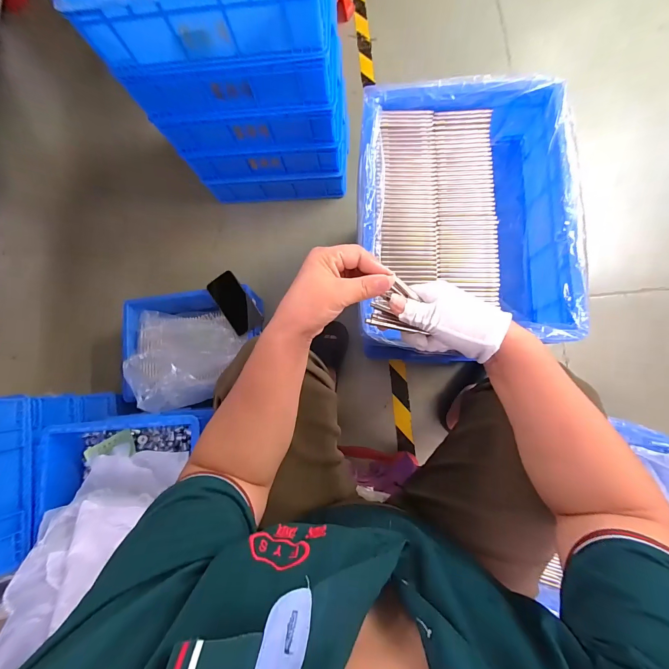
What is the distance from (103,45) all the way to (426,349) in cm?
72.4

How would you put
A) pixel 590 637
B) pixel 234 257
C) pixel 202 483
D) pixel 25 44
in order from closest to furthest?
pixel 590 637 < pixel 202 483 < pixel 234 257 < pixel 25 44

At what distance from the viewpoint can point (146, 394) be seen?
2.002 feet

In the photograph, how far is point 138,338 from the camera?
0.816 metres

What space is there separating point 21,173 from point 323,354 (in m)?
1.143

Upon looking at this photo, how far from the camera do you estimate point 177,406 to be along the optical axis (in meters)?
0.682

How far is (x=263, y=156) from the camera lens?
0.796 metres

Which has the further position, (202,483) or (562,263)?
(562,263)

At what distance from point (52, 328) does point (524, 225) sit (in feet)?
4.327

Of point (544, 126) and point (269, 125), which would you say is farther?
point (269, 125)

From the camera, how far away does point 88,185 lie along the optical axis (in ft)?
3.703

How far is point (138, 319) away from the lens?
2.685 feet

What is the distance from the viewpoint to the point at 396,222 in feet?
1.654

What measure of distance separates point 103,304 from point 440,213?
116.0 centimetres

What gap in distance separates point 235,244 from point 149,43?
0.494 m

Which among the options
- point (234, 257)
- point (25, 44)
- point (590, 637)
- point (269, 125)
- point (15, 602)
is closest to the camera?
point (590, 637)

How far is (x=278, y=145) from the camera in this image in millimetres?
764

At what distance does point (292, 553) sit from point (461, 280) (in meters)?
0.417

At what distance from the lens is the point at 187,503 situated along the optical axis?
0.274 metres

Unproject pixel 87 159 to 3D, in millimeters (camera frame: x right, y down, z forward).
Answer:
(-872, -618, 1118)

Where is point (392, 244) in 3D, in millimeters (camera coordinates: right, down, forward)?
(91, -142, 497)

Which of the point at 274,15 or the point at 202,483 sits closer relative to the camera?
the point at 202,483

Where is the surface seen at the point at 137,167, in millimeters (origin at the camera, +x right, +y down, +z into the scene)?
(-737, -626, 1186)
